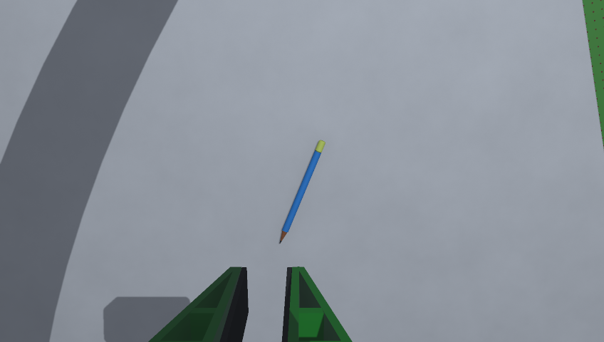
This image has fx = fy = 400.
How far back from the lens is the pen at pixel x=303, y=188? Answer in a sentence.
Answer: The image puts the pen at pixel x=303, y=188 at a depth of 40.3 centimeters.
What's the camera's distance to the point at x=407, y=65? Answer in a sentence.
Answer: The point at x=407, y=65 sits 38.4 centimeters from the camera.
What is the depth value of the point at x=228, y=263? Answer in a sentence.
Answer: Looking through the camera, the point at x=228, y=263 is about 42.8 centimeters away.
Judging from the image, how far is the pen at pixel x=303, y=188 from the point at x=483, y=179? Answer in a sentence.
Answer: The point at x=483, y=179 lies at a distance from the pen at pixel x=303, y=188 of about 18.7 centimeters.
Tell me how far into the scene the point at x=273, y=156 sits, measured from the camera. Answer in a sentence.
Answer: The range from the camera to the point at x=273, y=156 is 40.2 centimeters.
What's the 3D distance the point at x=268, y=110 to the point at x=160, y=238? Answer in a sentence.
Answer: The distance of the point at x=268, y=110 from the point at x=160, y=238 is about 17.6 centimeters.
Say the depth of the point at x=160, y=238. Answer in a sentence.
Answer: The range from the camera to the point at x=160, y=238 is 42.0 centimeters.
Could you estimate how far the point at x=163, y=122 is from the camera? Answer in a sentence.
Answer: In this image, the depth of the point at x=163, y=122 is roughly 39.2 centimeters.
